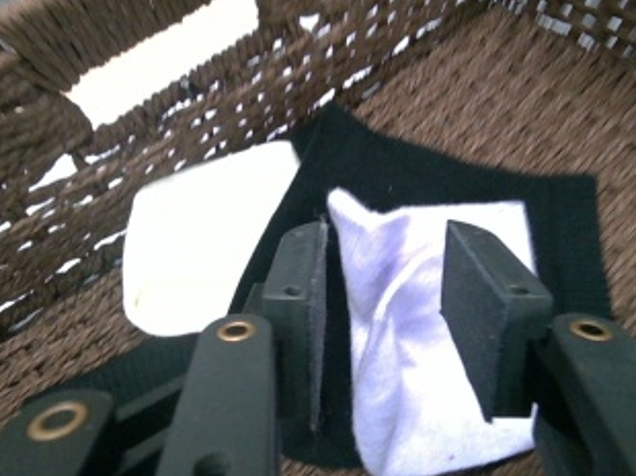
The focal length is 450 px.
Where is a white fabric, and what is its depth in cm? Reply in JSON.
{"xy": [204, 210], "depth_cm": 19.1}
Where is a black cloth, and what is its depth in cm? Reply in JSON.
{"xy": [390, 171], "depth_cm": 17.1}
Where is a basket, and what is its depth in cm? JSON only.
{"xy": [13, 319], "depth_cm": 19.7}
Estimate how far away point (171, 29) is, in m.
0.157
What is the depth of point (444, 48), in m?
0.248
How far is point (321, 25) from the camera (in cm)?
19.4
